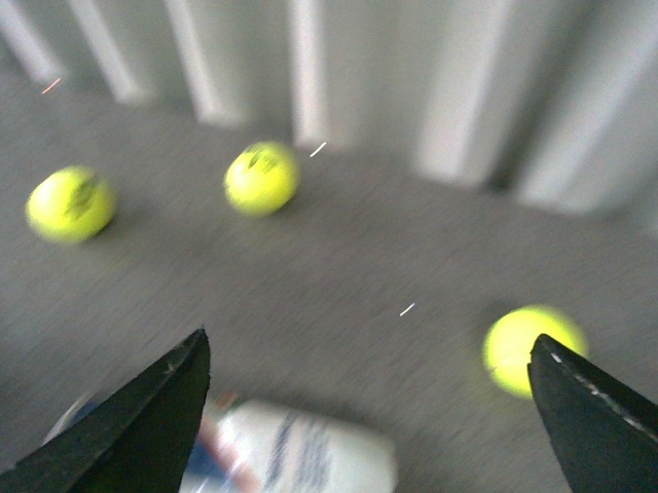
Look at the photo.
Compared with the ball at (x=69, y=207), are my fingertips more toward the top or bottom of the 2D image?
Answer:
The fingertips are nearer the bottom of the 2D image than the ball at (x=69, y=207).
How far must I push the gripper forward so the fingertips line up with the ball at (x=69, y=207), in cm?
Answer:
Estimated 29.4 cm.
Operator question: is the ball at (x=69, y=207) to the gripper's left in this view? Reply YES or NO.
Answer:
YES
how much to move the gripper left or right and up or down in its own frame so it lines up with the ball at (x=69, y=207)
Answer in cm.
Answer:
The gripper should go 26.7 cm to the left and 9.5 cm down.
